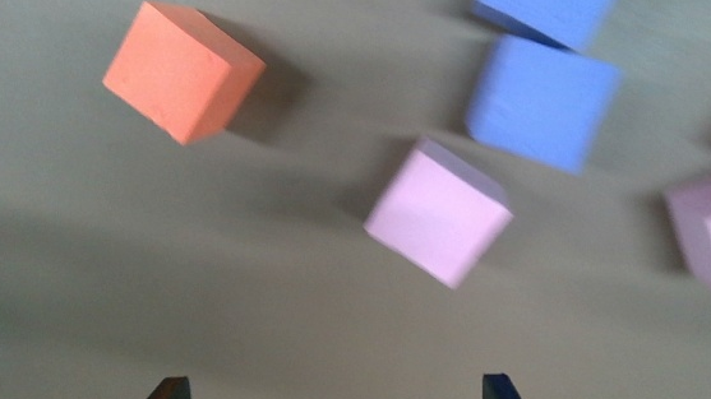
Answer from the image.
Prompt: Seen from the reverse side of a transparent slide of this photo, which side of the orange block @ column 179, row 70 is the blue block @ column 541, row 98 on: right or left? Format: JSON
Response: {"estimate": "left"}

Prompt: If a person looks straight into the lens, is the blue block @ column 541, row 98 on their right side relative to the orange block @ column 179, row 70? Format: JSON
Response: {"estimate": "no"}

